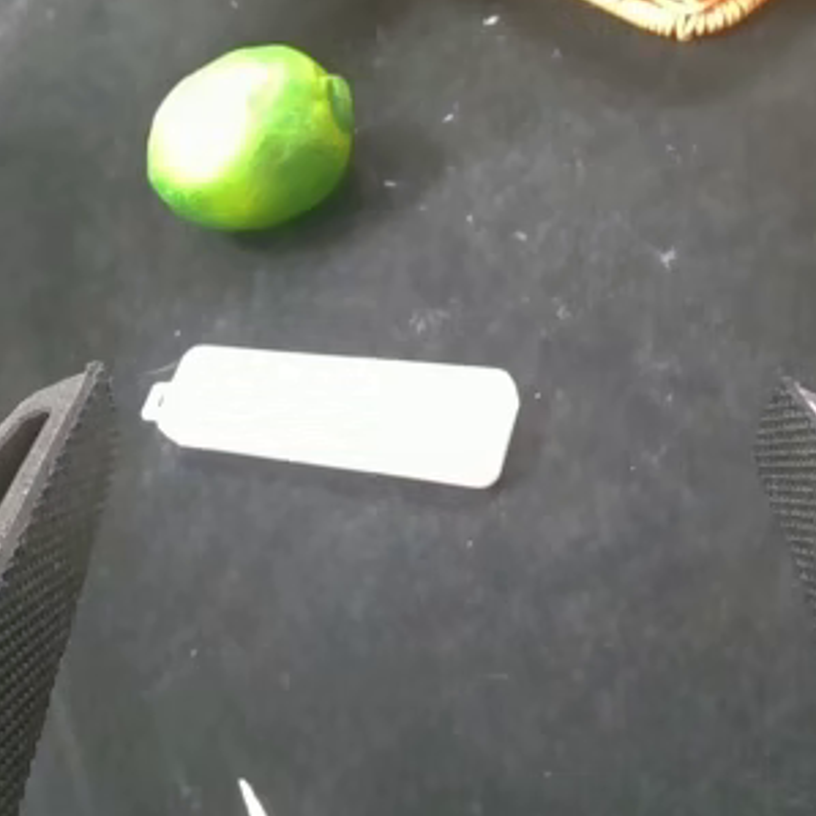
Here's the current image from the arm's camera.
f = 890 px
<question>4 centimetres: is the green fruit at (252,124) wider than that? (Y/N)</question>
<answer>Y</answer>
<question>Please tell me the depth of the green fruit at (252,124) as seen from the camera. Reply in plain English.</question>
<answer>In camera coordinates, the green fruit at (252,124) has a depth of 31.5 centimetres.</answer>
